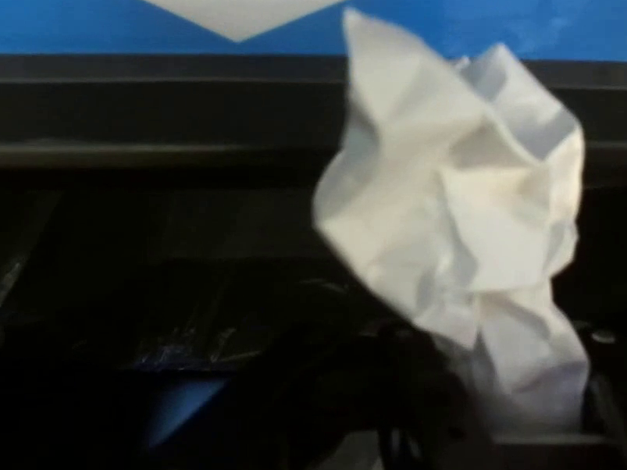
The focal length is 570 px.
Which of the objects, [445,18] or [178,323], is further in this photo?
[178,323]

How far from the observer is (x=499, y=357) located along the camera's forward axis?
113 mm

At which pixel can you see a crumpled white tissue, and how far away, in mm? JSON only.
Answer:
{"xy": [443, 179], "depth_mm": 119}

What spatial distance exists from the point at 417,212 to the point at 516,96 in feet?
0.111

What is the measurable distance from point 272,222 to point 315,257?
51mm

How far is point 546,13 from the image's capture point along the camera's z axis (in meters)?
0.136

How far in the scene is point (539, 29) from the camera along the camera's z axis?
134 millimetres

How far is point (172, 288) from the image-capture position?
1.687 ft

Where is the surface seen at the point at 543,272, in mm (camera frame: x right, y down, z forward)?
(50, 8, 121)

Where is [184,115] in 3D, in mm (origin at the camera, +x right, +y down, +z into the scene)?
(-28, -26, 127)

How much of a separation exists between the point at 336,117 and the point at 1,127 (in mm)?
71

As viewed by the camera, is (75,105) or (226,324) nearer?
(75,105)

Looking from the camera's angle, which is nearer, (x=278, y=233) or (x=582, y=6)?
(x=582, y=6)

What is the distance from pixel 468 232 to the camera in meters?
0.120

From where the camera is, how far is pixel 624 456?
0.080 metres

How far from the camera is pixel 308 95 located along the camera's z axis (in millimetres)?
128

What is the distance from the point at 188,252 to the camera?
528 millimetres
